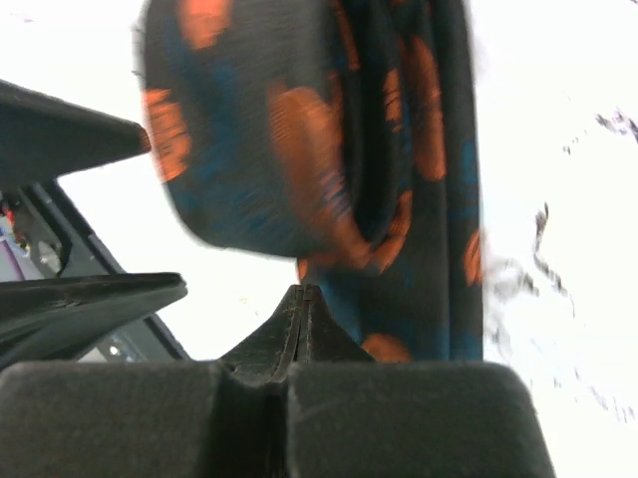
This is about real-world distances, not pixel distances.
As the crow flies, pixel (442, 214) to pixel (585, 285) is 4.4 centimeters.
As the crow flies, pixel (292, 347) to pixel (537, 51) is 9.1 centimeters.
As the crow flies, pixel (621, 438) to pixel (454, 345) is 5.7 centimeters.
